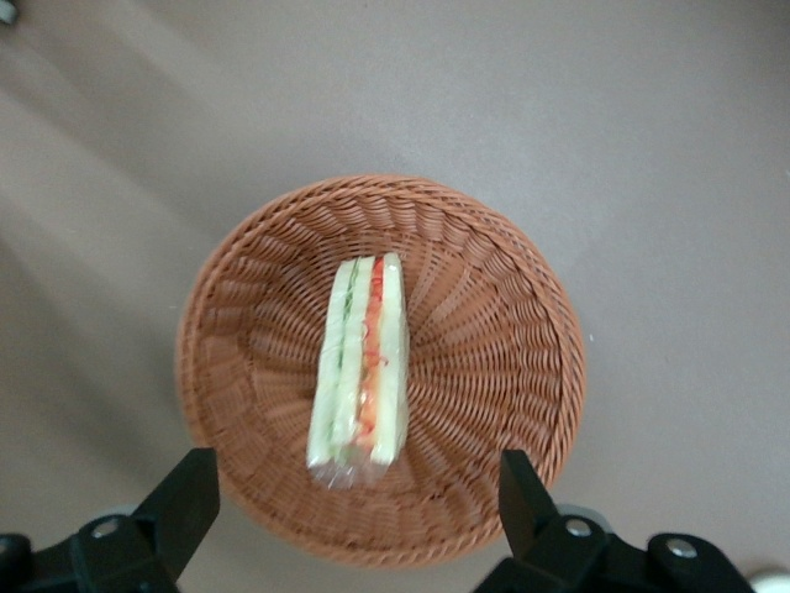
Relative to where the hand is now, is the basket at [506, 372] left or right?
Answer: Right
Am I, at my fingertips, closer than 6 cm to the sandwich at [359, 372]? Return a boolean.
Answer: False
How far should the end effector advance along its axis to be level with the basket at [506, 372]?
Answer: ~0.210 m
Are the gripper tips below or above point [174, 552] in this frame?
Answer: Above
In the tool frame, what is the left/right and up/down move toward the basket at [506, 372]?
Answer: Right: 0.099 m, then down: 0.038 m
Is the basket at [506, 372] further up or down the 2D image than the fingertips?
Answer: Up
